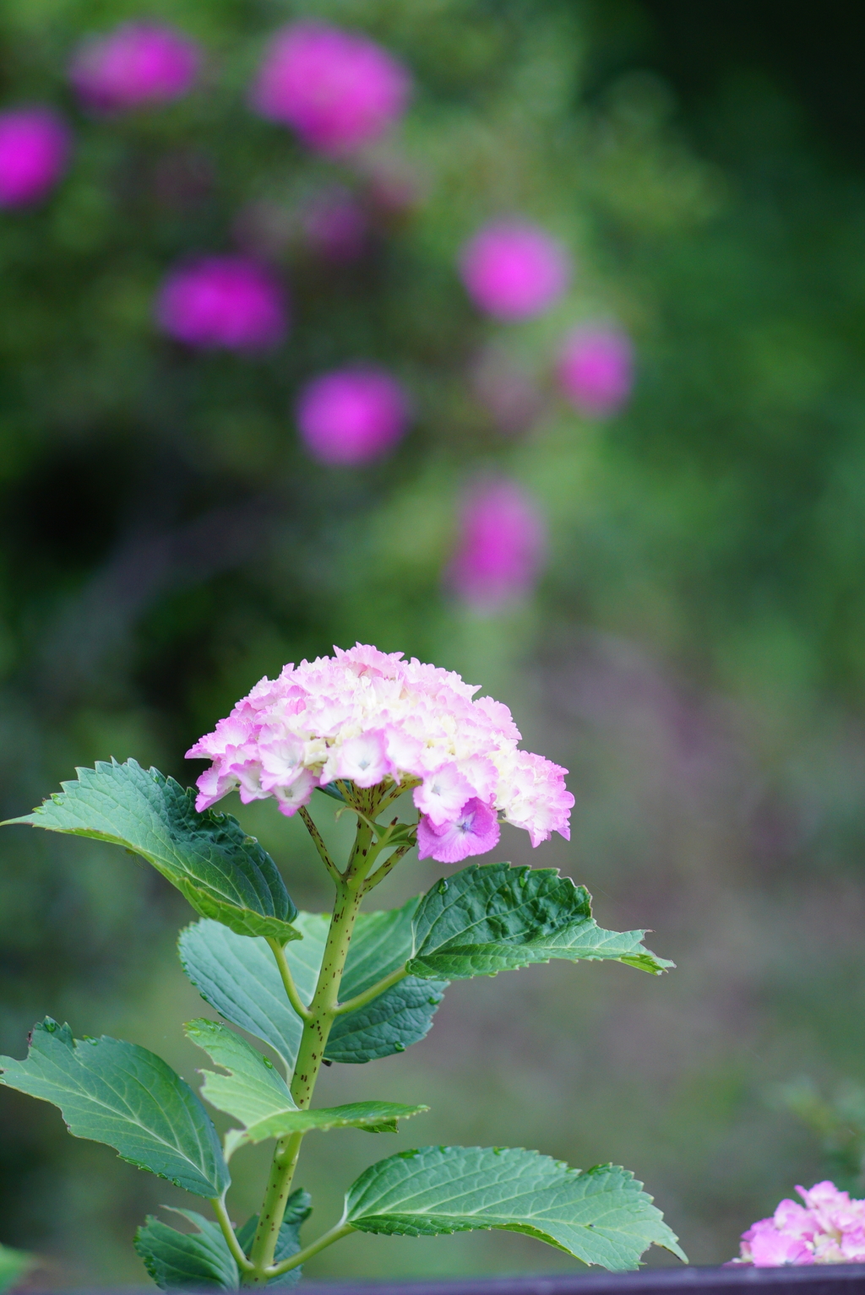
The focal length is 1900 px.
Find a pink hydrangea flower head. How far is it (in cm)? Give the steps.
Location: (386, 750)
Opposite edges: (223, 719), (573, 797)
Size in pixels = √((573 − 223)² + (797 − 719)²) = 359 px
Physical size ≈ 14.4 cm
Depth = focal length × physical size / size in pixels = 1900 × 14.4 / 359 = 76.2 cm
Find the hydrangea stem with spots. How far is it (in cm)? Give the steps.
Location: (315, 1035)
Opposite edges: (257, 1283), (369, 794)
Size in pixels = √((369 − 257)² + (1283 − 794)²) = 502 px
Physical size ≈ 20.4 cm
Depth = focal length × physical size / size in pixels = 1900 × 20.4 / 502 = 77.2 cm
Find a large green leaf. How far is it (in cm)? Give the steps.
Location: (512, 1200)
Opposite edges: (354, 1183), (670, 1229)
Size in pixels = √((670 − 354)² + (1229 − 1183)²) = 319 px
Physical size ≈ 12.6 cm
Depth = focal length × physical size / size in pixels = 1900 × 12.6 / 319 = 75.0 cm
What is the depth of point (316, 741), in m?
0.755
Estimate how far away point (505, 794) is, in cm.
76.7
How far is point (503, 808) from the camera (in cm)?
76.7
